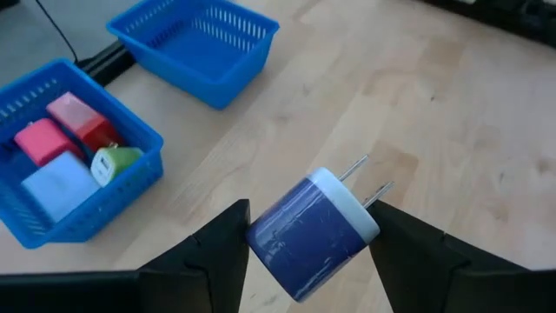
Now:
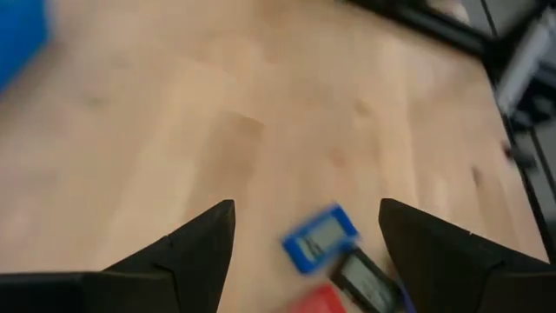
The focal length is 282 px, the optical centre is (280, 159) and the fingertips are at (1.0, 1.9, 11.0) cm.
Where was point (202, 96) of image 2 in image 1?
[365, 126]
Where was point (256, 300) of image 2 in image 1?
out of view
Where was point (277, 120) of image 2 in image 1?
[435, 160]
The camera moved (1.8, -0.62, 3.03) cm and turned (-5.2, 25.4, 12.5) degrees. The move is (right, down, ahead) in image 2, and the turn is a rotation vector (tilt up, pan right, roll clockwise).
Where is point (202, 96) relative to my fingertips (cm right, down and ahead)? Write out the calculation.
In image 1: (365, 126)
Lens distortion: small
With the camera's turn undone = (365, 126) rotated by (5.2, -25.4, -12.5) degrees = (227, 97)
Disparity in x = 227 − 202 = 25 px
Pixels from centre = 227 − 280 = -53 px
Depth = (focal length × move right − pixels from centre × move ahead) ÷ disparity = (282 × 1.8 − (-53) × 3.03) ÷ 25 = (507.6 − (-160.59)) ÷ 25 = 668.19 ÷ 25 = 26.7 cm
Right of the camera = (x − centre x) × depth ÷ focal length = (202 − 280) × 26.7 ÷ 282 = -7.4 cm
Down from the camera = (y − centre y) × depth ÷ focal length = (96 − 159) × 26.7 ÷ 282 = -6.0 cm
Offset = (right, down, depth) − fingertips = (-7.4, -6.0, 26.7) − (1.0, 1.9, 11.0) = (-8.4, -7.9, 15.7) cm
Would closing now pinch that exact spot? no
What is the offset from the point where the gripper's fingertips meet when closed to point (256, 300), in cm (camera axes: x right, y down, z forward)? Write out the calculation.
In image 1: out of view, so can't triangulate
Depth by eye ≈ 21.1 cm
Right of the camera = (x − centre x) × depth ÷ focal length = (256 − 280) × 21.1 ÷ 282 = -1.8 cm
Down from the camera = (y − centre y) × depth ÷ focal length = (300 − 159) × 21.1 ÷ 282 = 10.6 cm
Offset = (right, down, depth) − fingertips = (-1.8, 10.6, 21.1) − (1.0, 1.9, 11.0) = (-2.8, 8.7, 10.1) cm
Would closing now pinch that exact spot? no
